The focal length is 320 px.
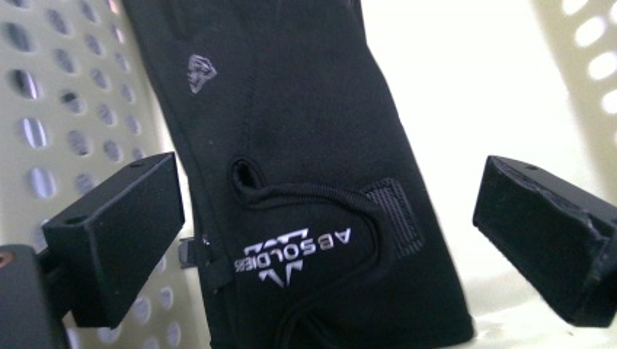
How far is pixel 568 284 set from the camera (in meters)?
0.06

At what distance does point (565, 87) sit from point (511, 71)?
2.5cm

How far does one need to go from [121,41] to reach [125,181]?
4.23 inches

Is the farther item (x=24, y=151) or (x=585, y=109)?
(x=585, y=109)

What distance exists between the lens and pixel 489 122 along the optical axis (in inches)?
5.61

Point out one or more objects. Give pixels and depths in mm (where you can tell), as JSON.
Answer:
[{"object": "perforated basket wall", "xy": [72, 109], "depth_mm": 106}, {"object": "black glove", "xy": [304, 182]}]

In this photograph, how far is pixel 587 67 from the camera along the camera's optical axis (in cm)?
14.4

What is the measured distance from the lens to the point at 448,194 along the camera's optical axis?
0.460 feet

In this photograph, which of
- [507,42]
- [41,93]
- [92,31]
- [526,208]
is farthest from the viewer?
[507,42]

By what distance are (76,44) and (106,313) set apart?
10.5 centimetres

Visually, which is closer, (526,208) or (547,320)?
(526,208)

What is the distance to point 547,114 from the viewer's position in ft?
0.47

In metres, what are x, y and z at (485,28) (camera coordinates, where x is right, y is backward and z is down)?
(0.083, -0.148, -0.069)

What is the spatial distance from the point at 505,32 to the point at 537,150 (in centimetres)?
5.7

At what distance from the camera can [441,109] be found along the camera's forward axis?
14.5 cm

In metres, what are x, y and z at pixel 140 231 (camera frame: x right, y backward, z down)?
(-0.038, -0.071, 0.013)

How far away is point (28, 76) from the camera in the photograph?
0.307 ft

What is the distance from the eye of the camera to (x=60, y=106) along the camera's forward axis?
102 mm
